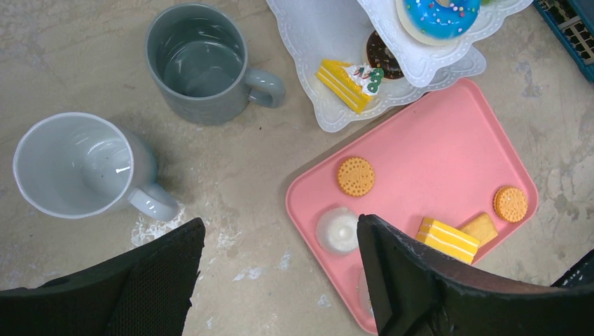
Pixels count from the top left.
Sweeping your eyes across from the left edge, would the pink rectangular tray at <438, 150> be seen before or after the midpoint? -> after
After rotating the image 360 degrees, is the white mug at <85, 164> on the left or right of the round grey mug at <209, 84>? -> left
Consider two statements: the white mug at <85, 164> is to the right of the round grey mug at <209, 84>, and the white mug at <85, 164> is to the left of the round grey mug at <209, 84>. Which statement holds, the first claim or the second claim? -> the second claim
